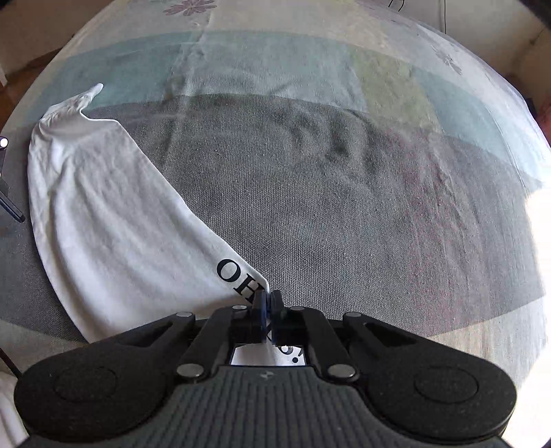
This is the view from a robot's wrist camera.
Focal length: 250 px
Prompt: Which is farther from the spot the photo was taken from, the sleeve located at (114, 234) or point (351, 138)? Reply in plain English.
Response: Point (351, 138) is further.

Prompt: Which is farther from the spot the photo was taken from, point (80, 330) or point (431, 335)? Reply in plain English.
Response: Point (431, 335) is further.

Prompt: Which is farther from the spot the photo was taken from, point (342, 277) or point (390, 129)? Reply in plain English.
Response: Point (390, 129) is further.

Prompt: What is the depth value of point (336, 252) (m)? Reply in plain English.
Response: About 0.193 m.

